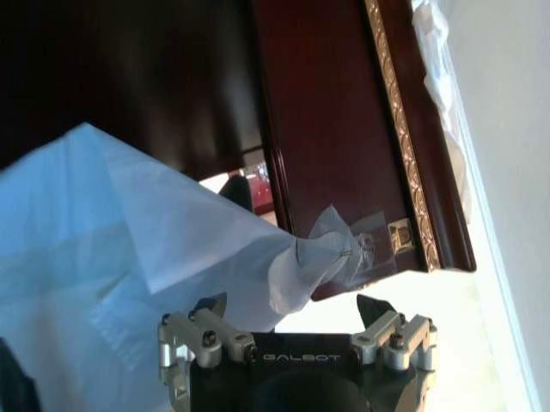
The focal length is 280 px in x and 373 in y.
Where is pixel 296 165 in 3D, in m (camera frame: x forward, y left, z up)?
(0.376, -0.022, 0.045)

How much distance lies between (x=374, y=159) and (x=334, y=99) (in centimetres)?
8.4

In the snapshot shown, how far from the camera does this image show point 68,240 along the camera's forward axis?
1.006ft

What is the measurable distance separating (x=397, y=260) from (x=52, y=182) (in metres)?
0.399

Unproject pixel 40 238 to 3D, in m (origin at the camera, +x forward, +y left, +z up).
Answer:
(0.308, 0.266, -0.024)

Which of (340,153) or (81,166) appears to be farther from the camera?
(340,153)

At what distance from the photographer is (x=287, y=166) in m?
0.375

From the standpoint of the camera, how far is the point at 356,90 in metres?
0.378

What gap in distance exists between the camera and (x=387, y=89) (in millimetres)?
348

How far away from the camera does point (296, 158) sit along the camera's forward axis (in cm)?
37.8

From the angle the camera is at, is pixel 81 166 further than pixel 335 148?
No

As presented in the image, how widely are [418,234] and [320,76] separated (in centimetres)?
20.6

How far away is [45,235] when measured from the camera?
1.011 ft

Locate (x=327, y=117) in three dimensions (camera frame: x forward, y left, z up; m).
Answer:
(0.384, -0.066, 0.095)

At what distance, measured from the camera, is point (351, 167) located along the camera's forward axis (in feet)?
1.201

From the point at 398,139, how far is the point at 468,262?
5.06 inches

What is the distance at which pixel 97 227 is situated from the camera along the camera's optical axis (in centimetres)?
30.9

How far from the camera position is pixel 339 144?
0.374 m

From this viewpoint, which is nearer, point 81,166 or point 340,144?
point 81,166

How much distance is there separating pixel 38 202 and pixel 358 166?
378mm

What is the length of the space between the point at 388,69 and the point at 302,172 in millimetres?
144
